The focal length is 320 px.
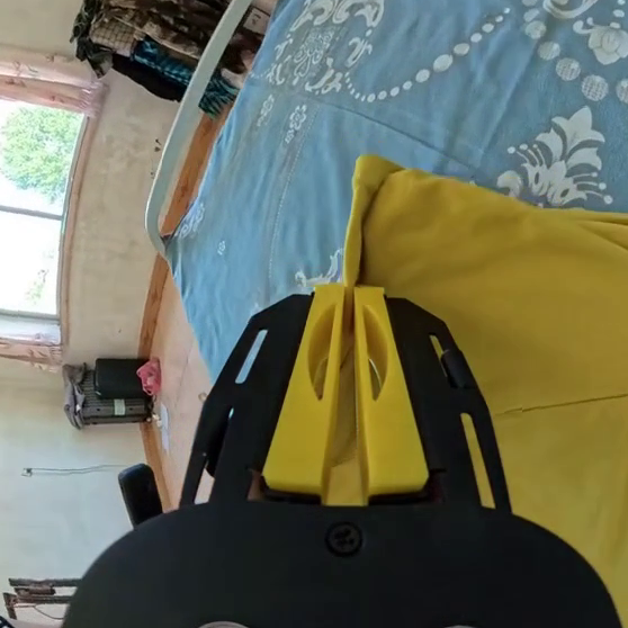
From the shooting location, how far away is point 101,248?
264.2 cm

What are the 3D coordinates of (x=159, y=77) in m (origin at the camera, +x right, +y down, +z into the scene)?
(-1.076, -1.540, 1.611)

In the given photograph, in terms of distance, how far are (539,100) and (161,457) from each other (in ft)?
13.656

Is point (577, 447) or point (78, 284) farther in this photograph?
point (78, 284)

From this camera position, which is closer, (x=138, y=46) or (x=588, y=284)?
(x=588, y=284)

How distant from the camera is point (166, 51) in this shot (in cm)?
134.1

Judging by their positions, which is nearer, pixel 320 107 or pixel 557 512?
pixel 557 512

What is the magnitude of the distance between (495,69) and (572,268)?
17.1 cm

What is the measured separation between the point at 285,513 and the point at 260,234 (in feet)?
1.307

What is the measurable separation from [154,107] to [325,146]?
2608 mm

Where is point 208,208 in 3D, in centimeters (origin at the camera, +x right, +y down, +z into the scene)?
(-20.8, -20.2, 58.0)

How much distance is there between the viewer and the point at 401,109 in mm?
245

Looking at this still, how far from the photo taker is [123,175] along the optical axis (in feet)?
7.576

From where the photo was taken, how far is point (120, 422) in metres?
3.427

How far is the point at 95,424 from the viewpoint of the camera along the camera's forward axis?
3.256 meters

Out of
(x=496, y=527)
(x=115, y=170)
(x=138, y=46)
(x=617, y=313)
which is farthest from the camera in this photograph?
(x=115, y=170)

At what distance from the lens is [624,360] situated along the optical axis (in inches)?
4.45

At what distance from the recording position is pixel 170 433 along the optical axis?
2.993 meters

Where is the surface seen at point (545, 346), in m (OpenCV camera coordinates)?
(0.125, 0.019, 0.143)

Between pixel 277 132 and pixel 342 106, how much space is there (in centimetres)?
13.9

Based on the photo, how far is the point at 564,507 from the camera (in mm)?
124

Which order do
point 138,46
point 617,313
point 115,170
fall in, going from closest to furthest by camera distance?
point 617,313, point 138,46, point 115,170

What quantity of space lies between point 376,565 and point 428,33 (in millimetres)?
372
